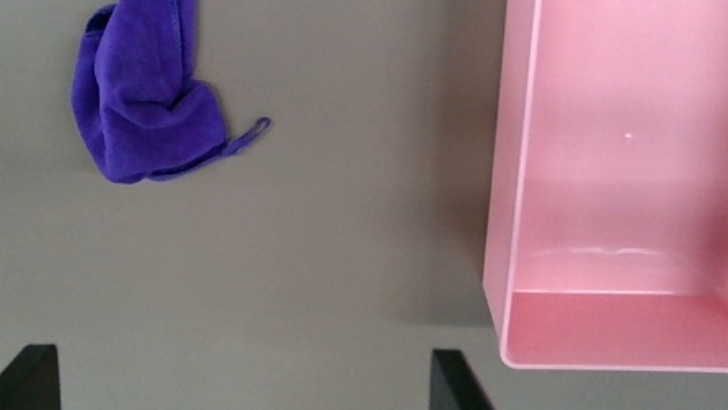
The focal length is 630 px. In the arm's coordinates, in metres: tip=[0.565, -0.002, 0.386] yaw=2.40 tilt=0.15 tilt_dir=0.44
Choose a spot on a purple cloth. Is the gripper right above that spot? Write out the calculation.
Purple cloth: pixel (149, 120)
Spot straight below the gripper: (300, 88)
Offset right in the picture ≈ -0.113 m
Offset up in the picture ≈ -0.011 m
Picture right, in the arm's axes = (cos(yaw), sin(yaw)) = (cos(2.40), sin(2.40)) = (-0.737, 0.675)
Picture up, in the arm's axes = (-sin(yaw), cos(yaw)) = (-0.675, -0.737)
Move = offset right × picture right + offset up × picture up = -0.113 × (-0.737, 0.675) + (-0.011) × (-0.675, -0.737) = (0.091, -0.068) m
Target = tip + move = (0.565, -0.002) + (0.091, -0.068) = (0.656, -0.070) m
Distance to move = √(0.091² + (-0.068)²) = 0.114 m
Lined up (within 0.02 m)? 0.114 ≥ 0.02, so no
